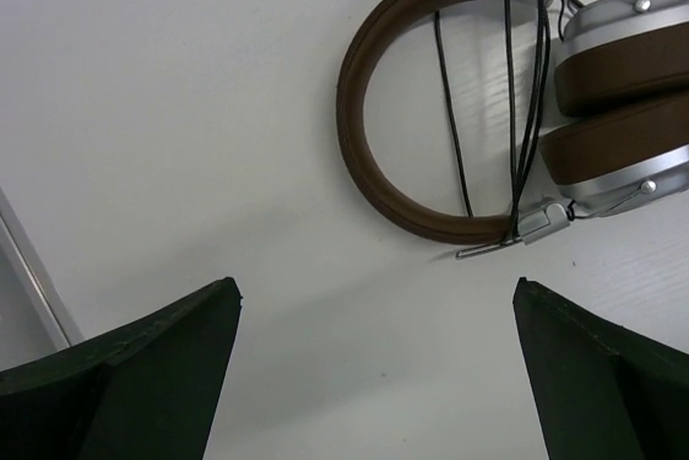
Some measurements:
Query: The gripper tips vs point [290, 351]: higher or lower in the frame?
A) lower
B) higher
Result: B
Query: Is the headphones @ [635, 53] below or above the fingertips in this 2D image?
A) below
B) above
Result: B
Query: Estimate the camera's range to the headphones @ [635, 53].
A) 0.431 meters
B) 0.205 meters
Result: B
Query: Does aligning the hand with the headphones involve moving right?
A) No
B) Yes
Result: B
